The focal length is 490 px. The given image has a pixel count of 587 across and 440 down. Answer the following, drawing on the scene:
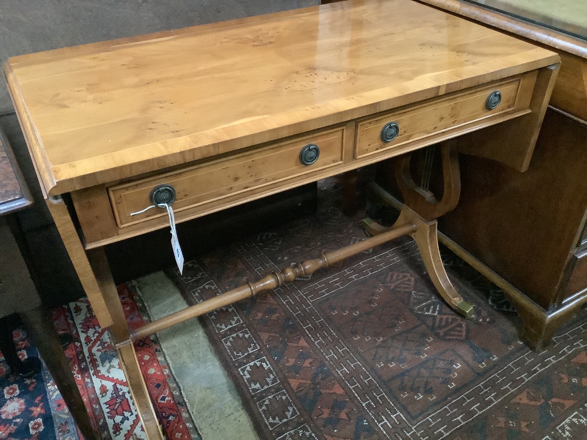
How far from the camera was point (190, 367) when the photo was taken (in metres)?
1.54

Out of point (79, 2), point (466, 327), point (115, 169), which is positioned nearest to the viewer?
point (115, 169)

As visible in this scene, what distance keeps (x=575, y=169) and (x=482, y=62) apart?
1.38 feet

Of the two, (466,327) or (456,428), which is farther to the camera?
(466,327)

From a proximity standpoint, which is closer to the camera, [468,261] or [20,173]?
[20,173]

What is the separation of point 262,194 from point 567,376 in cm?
116

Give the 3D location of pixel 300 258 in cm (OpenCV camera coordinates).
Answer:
(3, 15, 194)

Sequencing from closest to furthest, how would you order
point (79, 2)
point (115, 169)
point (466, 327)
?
point (115, 169), point (79, 2), point (466, 327)

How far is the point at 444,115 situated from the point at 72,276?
1330 mm

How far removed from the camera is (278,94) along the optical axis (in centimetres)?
101

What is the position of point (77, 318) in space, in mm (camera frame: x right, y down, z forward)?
(-755, 345, 1698)

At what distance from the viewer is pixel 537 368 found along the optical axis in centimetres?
152

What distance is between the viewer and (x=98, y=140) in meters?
0.87

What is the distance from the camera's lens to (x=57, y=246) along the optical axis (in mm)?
1590

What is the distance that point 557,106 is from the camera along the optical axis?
1.27 metres

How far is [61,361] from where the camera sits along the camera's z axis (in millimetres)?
1061

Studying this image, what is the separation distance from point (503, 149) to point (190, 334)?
3.74ft

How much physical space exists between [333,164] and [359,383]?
29.7 inches

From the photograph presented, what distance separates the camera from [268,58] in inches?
45.9

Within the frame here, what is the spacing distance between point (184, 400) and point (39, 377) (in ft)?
1.57

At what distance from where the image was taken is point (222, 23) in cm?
137

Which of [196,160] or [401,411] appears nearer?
[196,160]

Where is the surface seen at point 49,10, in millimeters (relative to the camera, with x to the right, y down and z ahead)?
(-655, -563, 1304)
